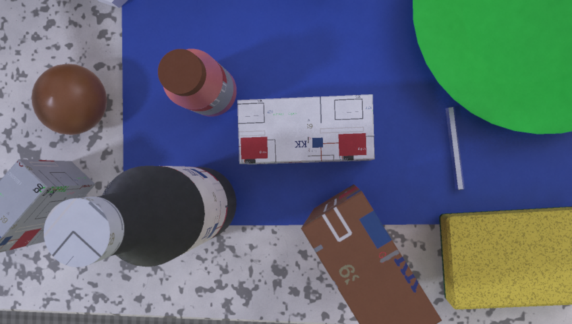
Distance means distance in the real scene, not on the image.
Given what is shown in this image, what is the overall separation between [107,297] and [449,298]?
279 mm

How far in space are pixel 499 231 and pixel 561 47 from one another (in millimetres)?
154

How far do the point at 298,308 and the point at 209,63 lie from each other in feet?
0.693

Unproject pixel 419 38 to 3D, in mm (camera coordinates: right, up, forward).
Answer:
(102, 95, 447)

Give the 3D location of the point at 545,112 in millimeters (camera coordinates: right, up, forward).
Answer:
(197, 38, 446)

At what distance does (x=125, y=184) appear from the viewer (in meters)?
0.320

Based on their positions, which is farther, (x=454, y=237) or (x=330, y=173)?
(x=330, y=173)

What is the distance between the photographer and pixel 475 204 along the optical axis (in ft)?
1.527

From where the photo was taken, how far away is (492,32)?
0.462 meters

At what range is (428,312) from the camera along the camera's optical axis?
30.3 centimetres

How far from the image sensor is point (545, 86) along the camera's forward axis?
45.7cm

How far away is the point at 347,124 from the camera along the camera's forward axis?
0.421 metres

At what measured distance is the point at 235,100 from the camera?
1.588 feet

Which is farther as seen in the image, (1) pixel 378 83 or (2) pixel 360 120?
(1) pixel 378 83

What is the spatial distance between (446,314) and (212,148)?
0.232 m

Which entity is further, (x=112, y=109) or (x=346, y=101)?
(x=112, y=109)

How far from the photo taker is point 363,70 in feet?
1.558
